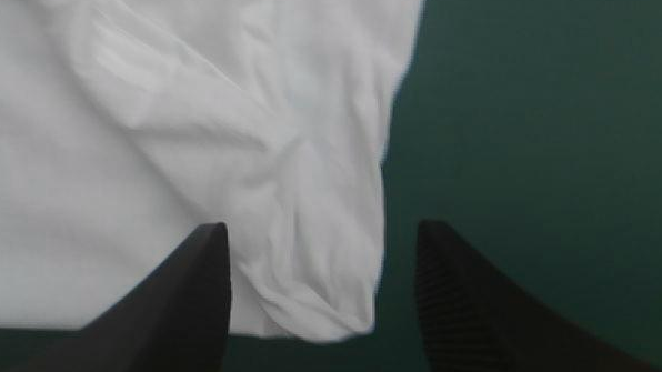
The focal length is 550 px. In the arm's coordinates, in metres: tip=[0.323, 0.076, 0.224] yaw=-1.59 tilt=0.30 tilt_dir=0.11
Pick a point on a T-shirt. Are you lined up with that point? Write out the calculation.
T-shirt: pixel (158, 121)
Spot straight below the gripper: (324, 164)
Offset right in the image ≈ -0.079 m
Offset up in the image ≈ 0.019 m
Image right, in the arm's axes = (cos(yaw), sin(yaw)) = (cos(-1.59), sin(-1.59)) = (-0.019, -1.000)
Image up, in the arm's axes = (-sin(yaw), cos(yaw)) = (1.000, -0.019)
Move = offset right · image right + offset up · image up = -0.079 · (-0.019, -1.000) + 0.019 · (1.000, -0.019) = (0.021, 0.079) m
New position = tip + move = (0.323, 0.076) + (0.021, 0.079) = (0.344, 0.155) m
Distance to move = √(0.021² + 0.079²) = 0.082 m
Lined up (within 0.02 m)? 0.082 ≥ 0.02, so no
